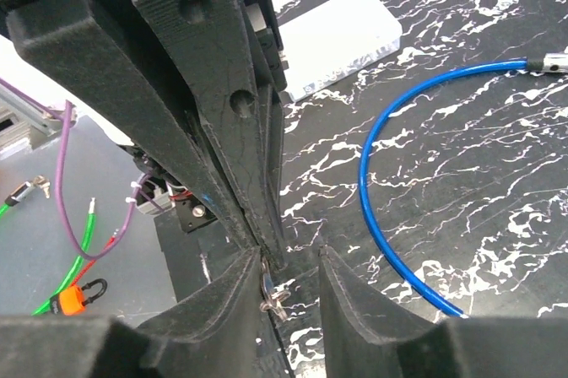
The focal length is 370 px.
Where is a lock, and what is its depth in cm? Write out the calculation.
Position in the image: (67, 303)
Opposite edges: (73, 285), (85, 309)
Apparent span = √((85 - 73)² + (309 - 285)²) = 27 px
True span ≈ 4.1 cm
Distance from the camera = focal length × true span / apparent span = 370 × 4.1 / 27 = 56.2 cm
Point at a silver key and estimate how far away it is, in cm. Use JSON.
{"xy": [40, 181], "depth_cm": 68.4}
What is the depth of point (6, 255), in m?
0.640
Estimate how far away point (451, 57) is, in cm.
55.7
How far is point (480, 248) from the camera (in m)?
0.436
